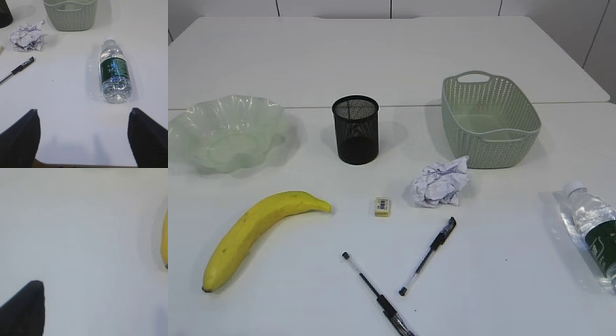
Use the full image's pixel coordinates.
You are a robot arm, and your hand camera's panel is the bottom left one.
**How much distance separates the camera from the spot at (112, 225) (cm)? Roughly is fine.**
Its depth is about 43 centimeters.

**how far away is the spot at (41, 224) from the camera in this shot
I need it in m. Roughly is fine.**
Maybe 0.44 meters.

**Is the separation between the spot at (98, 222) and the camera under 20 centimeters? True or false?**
false

